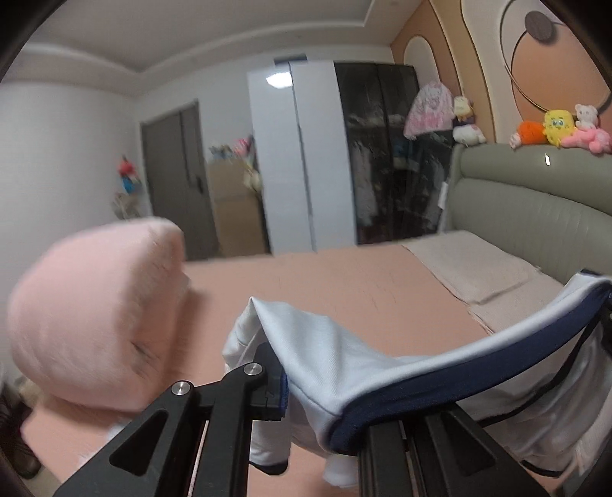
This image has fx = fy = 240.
range delta point [389, 216] minus point [505, 302]:
1.6 m
range delta point [267, 150] minus point [454, 344]:
1.3 m
camera depth of point [147, 335]:
0.5 m
point [443, 101] range from camera:
1.2 m
